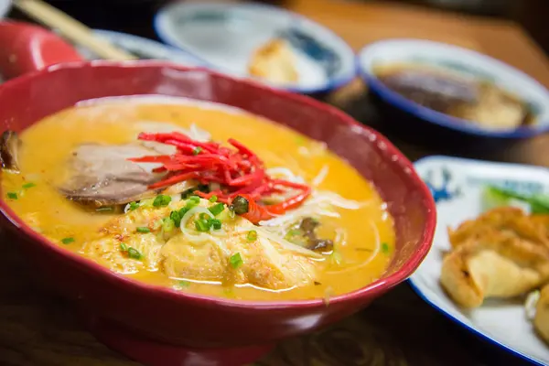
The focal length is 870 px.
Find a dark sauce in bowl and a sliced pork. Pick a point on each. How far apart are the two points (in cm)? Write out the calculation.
Dark sauce in bowl: pixel (458, 97), depth: about 64.1 cm
Sliced pork: pixel (110, 174), depth: about 39.8 cm
Gap across the image: about 21.9 cm
Depth gap = 64.1 - 39.8 = 24.3 cm
Total distance = sqrt(gap across the image^2 + depth gap^2) = sqrt(21.9^2 + 24.3^2) = 32.7 cm
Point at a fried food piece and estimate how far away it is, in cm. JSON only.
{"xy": [274, 62], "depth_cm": 62.6}
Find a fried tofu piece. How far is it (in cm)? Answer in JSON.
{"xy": [250, 267], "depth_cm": 36.5}
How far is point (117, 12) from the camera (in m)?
0.65
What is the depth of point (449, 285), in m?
0.43
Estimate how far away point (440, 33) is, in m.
0.86
